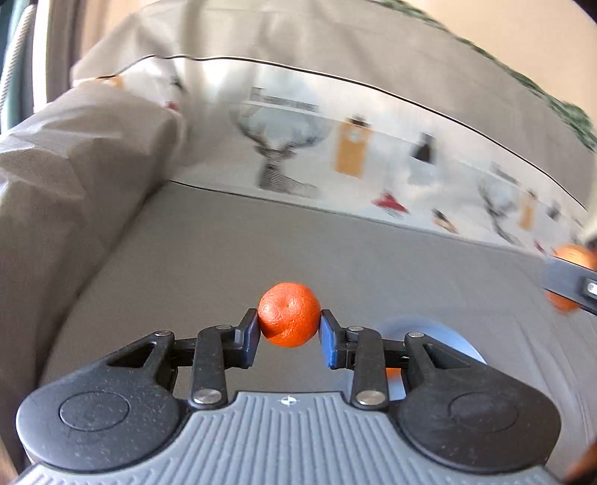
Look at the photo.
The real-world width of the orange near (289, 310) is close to 0.03 meters.
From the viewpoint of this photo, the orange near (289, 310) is 0.13 meters away.
